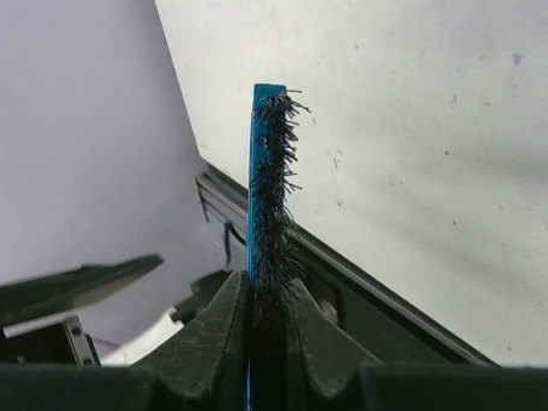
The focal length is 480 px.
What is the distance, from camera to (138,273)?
23.2 centimetres

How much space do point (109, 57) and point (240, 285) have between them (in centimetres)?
64.6

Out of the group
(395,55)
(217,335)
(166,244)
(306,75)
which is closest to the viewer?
(217,335)

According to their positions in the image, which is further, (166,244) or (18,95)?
(166,244)

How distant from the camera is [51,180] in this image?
0.70 metres

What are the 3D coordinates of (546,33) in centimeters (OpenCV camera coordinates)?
(12.3, -7.8, 21.6)

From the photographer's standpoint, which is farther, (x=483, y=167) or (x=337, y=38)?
(x=337, y=38)

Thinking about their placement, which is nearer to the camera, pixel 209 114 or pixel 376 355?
pixel 376 355

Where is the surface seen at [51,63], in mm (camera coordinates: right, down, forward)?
(-301, -192, 650)

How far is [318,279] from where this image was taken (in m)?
0.54

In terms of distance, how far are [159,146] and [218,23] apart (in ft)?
1.00

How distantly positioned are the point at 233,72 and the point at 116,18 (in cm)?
25.7

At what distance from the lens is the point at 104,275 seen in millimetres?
231

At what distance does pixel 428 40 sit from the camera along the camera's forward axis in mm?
276

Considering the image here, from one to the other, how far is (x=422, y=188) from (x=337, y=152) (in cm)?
9.7

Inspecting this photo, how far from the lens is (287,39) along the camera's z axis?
1.323ft

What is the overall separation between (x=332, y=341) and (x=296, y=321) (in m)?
0.01

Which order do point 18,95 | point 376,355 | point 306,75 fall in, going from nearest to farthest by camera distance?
point 306,75 → point 376,355 → point 18,95

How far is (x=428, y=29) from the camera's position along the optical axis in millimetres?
273

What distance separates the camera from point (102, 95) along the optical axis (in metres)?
0.70

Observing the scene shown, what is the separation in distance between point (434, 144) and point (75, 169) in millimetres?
568

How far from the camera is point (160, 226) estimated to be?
816mm

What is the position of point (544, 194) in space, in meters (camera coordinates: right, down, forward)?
(0.143, -0.006, 0.250)
